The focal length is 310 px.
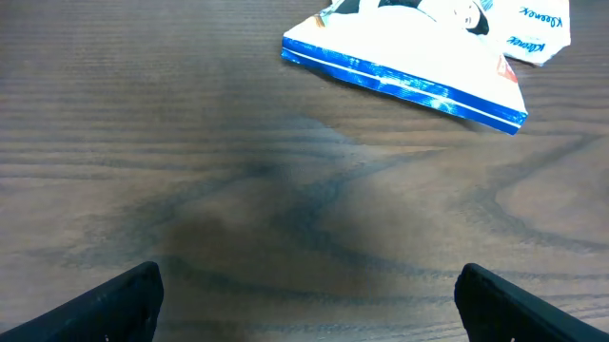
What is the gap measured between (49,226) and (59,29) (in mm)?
132

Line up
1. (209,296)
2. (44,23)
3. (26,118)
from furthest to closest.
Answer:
(44,23)
(26,118)
(209,296)

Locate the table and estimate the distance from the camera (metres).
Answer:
(190, 142), 0.182 metres

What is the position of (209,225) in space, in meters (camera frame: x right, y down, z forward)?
(-0.053, 0.029, 0.168)

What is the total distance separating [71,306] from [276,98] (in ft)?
0.505

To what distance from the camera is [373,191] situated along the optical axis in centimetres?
18.1

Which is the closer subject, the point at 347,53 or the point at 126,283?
the point at 126,283

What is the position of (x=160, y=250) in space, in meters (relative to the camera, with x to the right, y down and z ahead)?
(-0.077, 0.041, 0.161)

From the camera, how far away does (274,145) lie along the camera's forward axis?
7.31 inches

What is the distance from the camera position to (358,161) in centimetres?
18.7

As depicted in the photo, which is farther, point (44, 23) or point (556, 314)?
point (44, 23)

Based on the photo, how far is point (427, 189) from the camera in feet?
0.605

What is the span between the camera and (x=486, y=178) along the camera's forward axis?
0.190 metres

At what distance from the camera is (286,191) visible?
0.177 meters

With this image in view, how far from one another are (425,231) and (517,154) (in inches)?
3.30

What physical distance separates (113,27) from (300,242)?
0.619 feet

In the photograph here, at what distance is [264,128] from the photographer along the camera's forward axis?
18.9 centimetres

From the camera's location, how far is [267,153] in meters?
0.184
